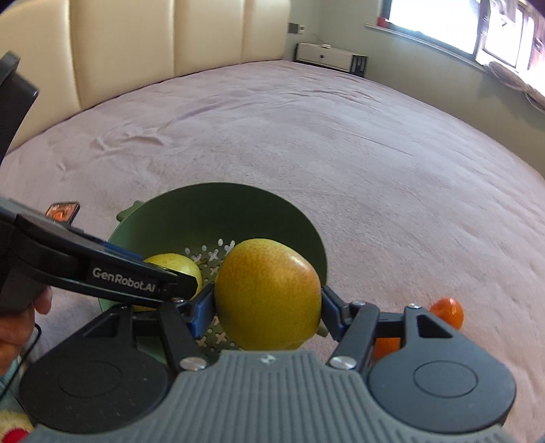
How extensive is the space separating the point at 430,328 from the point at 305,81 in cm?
119.4

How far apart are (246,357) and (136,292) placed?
0.076 m

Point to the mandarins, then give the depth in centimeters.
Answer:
(448, 311), 22.3 centimeters

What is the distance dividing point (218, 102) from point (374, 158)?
1.611 feet

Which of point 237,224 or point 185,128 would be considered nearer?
point 237,224

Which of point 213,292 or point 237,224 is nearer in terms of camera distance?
point 213,292

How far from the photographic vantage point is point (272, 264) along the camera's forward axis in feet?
0.373

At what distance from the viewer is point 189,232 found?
0.954 feet

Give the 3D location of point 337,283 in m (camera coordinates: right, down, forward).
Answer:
(0.081, 0.062, 0.288)

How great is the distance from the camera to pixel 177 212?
0.272 meters

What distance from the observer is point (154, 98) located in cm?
75.2

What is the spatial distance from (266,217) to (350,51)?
7.515ft

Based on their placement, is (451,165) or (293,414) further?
(451,165)

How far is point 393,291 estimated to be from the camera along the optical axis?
280 millimetres

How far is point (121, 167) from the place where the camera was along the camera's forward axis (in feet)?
1.407

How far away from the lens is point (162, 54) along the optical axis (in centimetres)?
85.8

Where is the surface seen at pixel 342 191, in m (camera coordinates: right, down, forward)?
(0.125, -0.065, 0.418)

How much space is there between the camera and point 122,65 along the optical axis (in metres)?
0.741
